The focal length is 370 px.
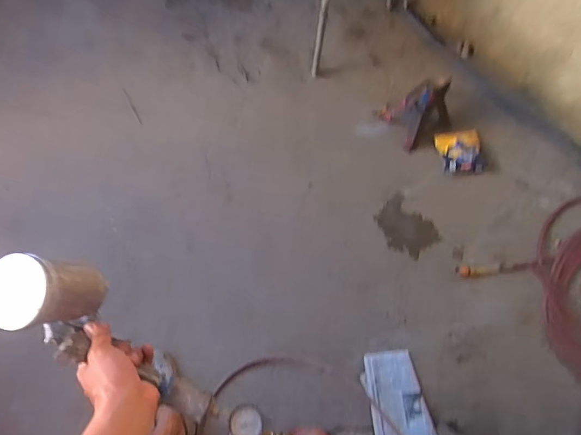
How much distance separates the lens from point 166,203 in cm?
123.3

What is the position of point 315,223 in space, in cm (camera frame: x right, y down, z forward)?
(8.0, 1.9, 121.0)

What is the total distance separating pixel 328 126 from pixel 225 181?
391mm

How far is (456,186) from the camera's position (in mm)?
1223

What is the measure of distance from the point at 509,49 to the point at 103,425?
4.429ft

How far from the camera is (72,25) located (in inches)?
51.80

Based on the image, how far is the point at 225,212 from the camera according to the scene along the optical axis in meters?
1.220

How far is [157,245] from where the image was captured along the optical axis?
121.9 centimetres

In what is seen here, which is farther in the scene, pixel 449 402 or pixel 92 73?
pixel 92 73

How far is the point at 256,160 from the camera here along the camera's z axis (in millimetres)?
1206

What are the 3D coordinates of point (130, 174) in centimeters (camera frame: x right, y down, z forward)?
(-54.5, -14.7, 124.3)

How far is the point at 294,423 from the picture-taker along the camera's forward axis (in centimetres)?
110.4

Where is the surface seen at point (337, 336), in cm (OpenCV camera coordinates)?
(14.6, 37.2, 116.2)

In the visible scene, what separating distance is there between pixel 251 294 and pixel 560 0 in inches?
45.60

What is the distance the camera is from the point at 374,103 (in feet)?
4.116

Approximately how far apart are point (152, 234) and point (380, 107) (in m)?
0.878

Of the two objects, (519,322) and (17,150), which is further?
(17,150)

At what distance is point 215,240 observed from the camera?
1209mm

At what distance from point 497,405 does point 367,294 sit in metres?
0.480

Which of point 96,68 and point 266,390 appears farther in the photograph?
point 96,68

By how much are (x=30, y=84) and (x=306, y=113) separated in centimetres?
96.8
